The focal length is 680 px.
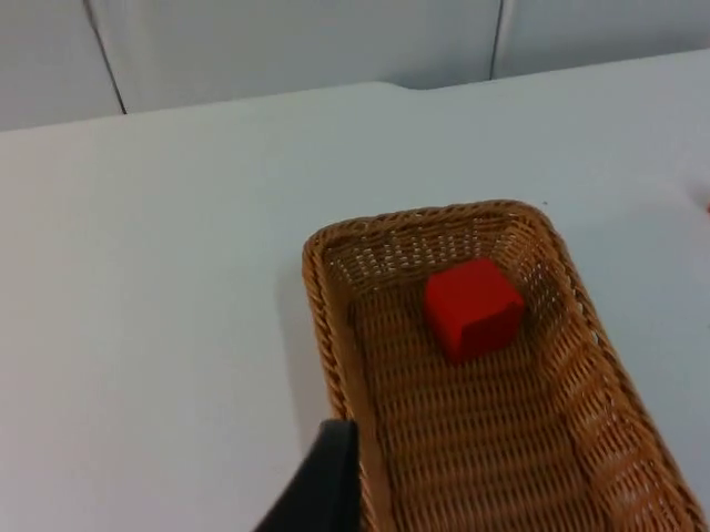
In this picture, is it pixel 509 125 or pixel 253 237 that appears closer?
pixel 253 237

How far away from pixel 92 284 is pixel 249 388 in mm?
169

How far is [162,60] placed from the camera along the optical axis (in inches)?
26.05

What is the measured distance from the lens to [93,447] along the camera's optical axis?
46.6 centimetres

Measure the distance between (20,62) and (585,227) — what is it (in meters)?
0.533

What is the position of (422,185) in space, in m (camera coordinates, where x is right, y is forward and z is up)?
(0.059, 0.633, 0.086)

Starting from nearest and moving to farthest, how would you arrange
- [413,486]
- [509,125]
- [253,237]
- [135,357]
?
[413,486]
[135,357]
[253,237]
[509,125]

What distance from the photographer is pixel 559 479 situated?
44.1 cm

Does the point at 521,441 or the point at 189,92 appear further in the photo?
the point at 189,92

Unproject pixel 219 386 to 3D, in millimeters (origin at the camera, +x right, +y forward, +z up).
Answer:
(-102, 496, -79)

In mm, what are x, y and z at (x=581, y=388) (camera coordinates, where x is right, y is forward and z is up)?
(148, 455, -73)

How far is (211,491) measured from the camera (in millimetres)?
446

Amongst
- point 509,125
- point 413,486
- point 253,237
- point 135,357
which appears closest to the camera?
point 413,486

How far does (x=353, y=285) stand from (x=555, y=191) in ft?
0.739

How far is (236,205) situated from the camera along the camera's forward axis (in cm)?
61.6

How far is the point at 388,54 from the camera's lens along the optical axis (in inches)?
28.22

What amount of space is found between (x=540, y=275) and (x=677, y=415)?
13.5 cm

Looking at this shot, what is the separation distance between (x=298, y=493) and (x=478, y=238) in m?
0.434

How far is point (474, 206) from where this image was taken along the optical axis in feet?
1.728

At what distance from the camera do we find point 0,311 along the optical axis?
54.0 cm

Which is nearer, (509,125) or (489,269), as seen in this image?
(489,269)

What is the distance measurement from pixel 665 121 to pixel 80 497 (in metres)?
0.624

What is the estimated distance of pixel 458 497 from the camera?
1.419 ft
